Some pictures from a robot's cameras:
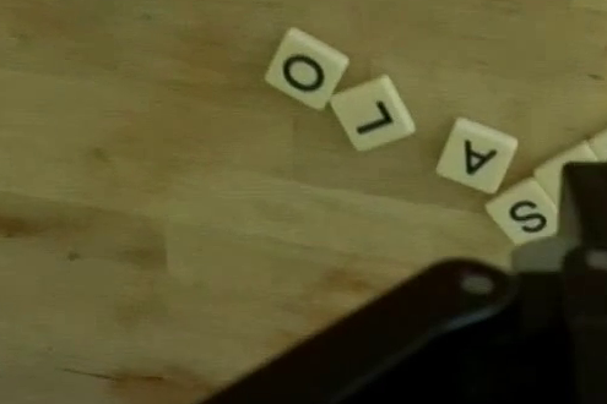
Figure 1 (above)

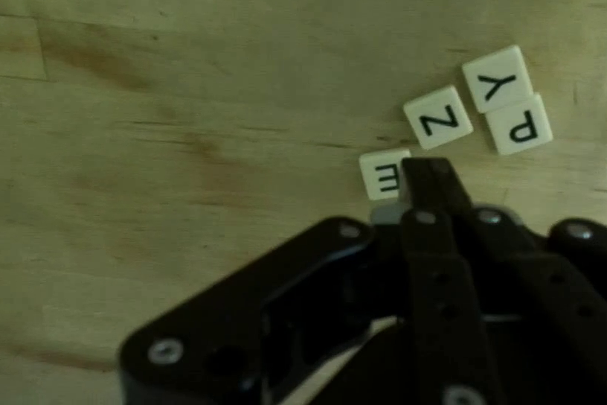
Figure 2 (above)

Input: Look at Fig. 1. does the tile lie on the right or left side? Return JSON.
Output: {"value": "right"}
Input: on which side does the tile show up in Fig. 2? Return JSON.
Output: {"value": "right"}
